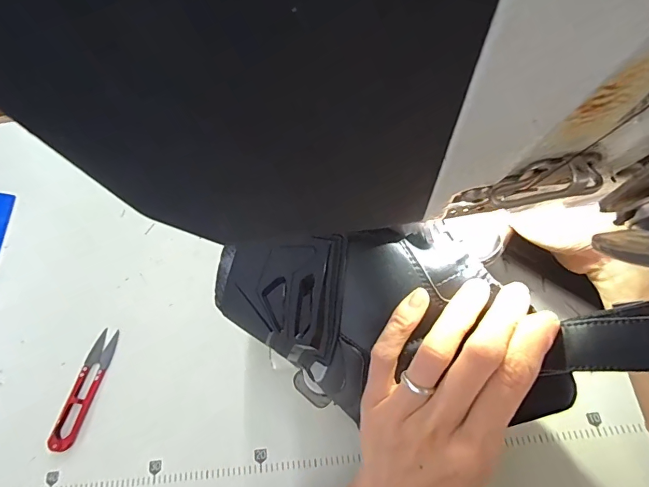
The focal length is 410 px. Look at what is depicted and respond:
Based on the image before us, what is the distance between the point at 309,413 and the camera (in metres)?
0.389

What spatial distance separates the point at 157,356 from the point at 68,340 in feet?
0.330

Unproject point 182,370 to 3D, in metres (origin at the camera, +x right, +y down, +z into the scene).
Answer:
(-0.151, 0.135, 0.439)

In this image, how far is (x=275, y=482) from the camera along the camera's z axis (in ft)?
1.220

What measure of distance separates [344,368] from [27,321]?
40.7 cm

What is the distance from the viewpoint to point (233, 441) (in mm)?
391

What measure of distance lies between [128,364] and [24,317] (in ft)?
0.474

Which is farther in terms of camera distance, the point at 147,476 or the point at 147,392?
the point at 147,392

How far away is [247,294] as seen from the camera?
274 mm

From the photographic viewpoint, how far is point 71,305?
0.468 meters

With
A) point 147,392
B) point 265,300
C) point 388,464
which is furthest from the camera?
point 147,392

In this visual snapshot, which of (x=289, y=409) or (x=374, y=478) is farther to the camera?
(x=289, y=409)

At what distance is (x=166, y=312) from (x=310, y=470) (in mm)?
227

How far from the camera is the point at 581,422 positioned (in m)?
0.367

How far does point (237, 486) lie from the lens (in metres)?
0.371

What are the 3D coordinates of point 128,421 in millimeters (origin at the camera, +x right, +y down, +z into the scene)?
(-196, 178, 413)

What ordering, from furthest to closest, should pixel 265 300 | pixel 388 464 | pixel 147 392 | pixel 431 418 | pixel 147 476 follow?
pixel 147 392 → pixel 147 476 → pixel 265 300 → pixel 388 464 → pixel 431 418

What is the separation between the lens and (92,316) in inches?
18.11

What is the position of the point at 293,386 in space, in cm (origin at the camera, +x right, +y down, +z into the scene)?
(-3.0, 13.9, 39.9)

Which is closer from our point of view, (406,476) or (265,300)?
(406,476)

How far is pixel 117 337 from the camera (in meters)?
0.454

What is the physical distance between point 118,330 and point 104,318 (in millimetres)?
23
